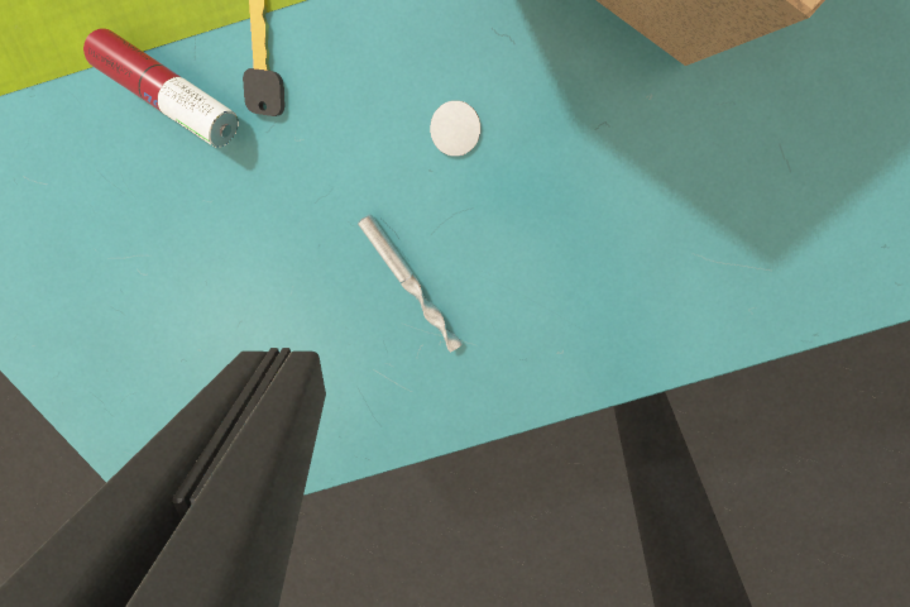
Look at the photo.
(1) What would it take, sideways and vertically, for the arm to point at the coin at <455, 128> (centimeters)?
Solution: 3.9 to the right, then 3.9 up
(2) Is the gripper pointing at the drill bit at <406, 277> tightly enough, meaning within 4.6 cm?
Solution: yes
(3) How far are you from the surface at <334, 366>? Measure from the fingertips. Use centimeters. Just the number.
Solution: 15.4
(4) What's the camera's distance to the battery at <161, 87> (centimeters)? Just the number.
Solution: 18.1
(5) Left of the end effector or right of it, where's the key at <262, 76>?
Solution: left
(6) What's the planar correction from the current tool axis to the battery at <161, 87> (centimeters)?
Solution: 8.9 to the left, then 5.3 up
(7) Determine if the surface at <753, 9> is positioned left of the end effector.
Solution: no
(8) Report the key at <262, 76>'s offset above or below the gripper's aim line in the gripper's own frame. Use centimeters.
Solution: 5.7 up
